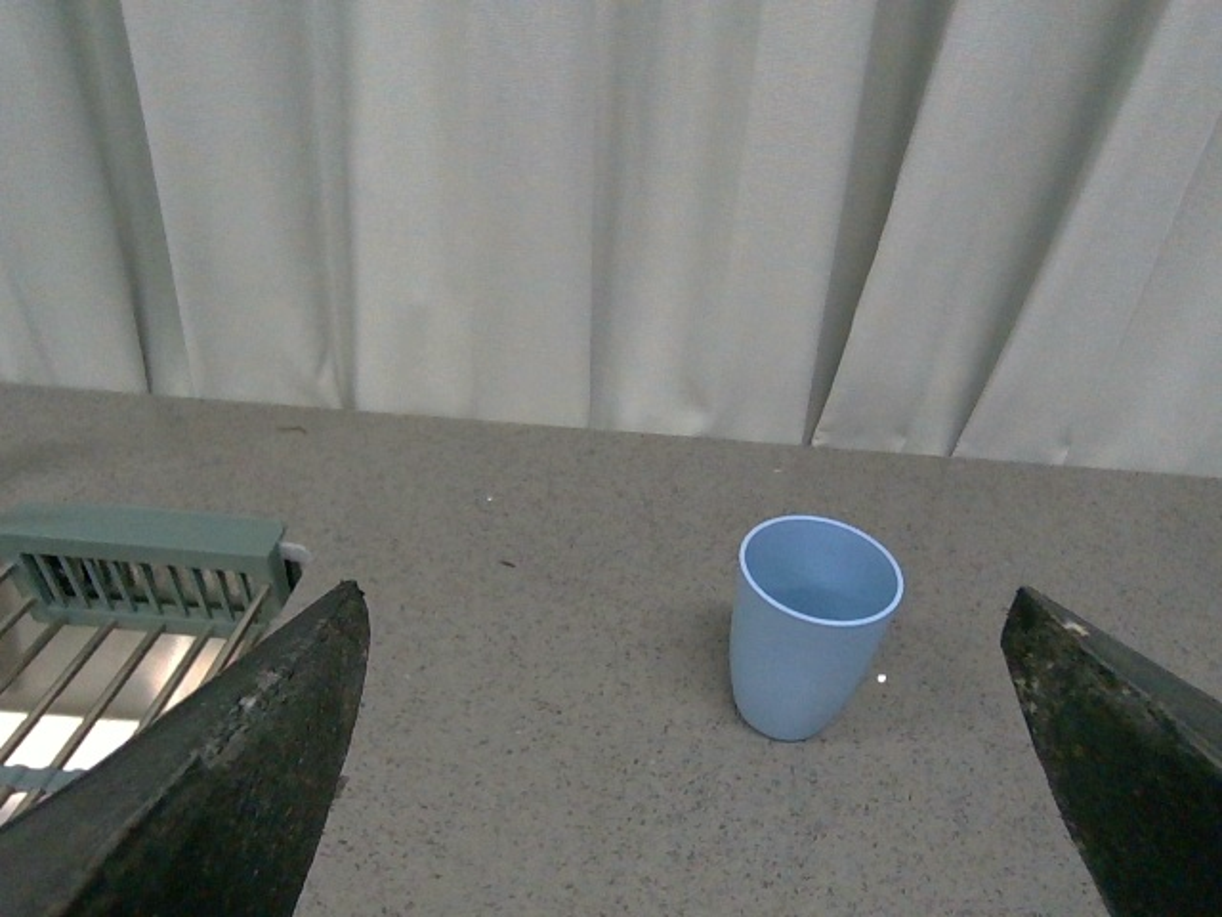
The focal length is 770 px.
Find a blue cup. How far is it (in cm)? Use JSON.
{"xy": [812, 627], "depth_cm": 34.1}
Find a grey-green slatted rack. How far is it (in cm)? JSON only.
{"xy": [134, 575], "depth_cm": 50.9}
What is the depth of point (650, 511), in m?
0.574
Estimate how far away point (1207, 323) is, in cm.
58.9
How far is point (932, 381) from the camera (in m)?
0.635
